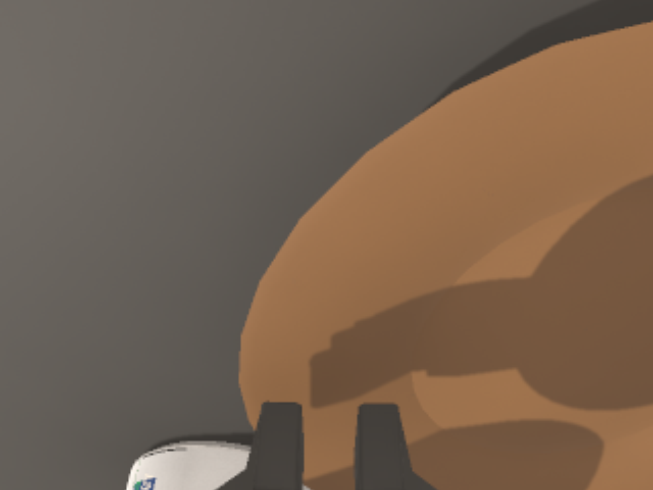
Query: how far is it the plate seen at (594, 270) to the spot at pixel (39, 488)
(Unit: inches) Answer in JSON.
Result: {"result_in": 10}
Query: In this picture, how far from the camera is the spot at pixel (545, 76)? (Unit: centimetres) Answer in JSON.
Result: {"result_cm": 7}
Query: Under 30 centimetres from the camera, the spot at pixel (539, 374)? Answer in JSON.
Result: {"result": true}
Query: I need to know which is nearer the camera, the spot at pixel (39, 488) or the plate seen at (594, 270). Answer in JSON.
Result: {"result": "plate seen at (594, 270)"}
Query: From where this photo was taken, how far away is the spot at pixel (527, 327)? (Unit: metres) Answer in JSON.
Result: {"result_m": 0.12}
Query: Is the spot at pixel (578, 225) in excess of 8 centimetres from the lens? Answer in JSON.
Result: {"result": true}
